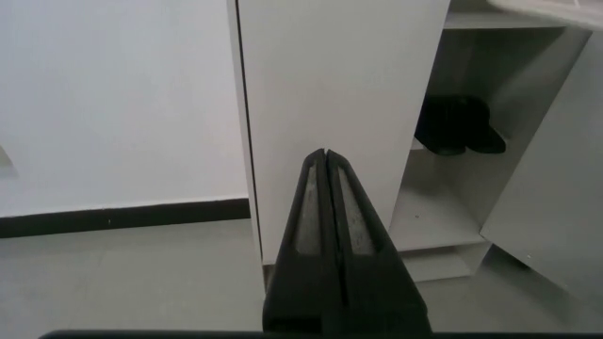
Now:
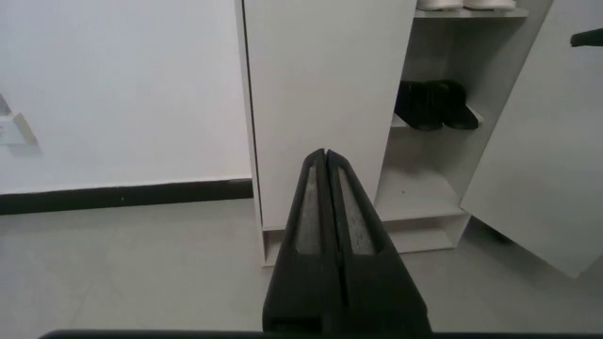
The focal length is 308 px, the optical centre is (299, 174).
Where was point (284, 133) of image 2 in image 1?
[286, 163]
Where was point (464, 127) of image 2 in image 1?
[490, 151]
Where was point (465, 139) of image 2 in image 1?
[490, 164]
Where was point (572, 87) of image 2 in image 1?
out of view
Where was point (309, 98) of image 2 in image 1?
[316, 124]
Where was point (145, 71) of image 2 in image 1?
[130, 85]
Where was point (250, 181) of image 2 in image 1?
[246, 199]
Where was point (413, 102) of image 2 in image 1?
[430, 120]
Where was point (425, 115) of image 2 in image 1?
[445, 136]
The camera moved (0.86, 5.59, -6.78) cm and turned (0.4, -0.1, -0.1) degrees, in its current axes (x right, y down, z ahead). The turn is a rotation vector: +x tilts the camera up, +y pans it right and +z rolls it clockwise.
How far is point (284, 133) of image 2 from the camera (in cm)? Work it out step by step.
Match in image 1: (286, 163)
Lens distortion: small
Corrected for the turn = (286, 163) rotated by (-0.4, 0.1, 0.1) degrees = (287, 165)
Parallax in y = 165 - 133 = 32 px
Pixels from centre = 165 - 174 = -9 px
Depth = (focal length · move down - pixels from centre · move ahead) / parallax = (308 · 5.59 - (-9) · (-6.78)) / 32 = (1721.72 - 61.02) / 32 = 1660.7 / 32 = 51.9 cm
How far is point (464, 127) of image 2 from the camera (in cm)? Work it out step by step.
Match in image 1: (490, 151)
Lens distortion: small
Corrected for the turn = (490, 151) rotated by (-0.4, 0.1, 0.1) degrees = (491, 153)
Parallax in x = 491 - 464 = 27 px
Pixels from centre = 491 - 299 = 192 px
Depth = (focal length · move right - pixels from centre · move ahead) / parallax = (308 · 0.86 - 192 · (-6.78)) / 27 = (264.88 - (-1301.76)) / 27 = 1566.64 / 27 = 58.0 cm
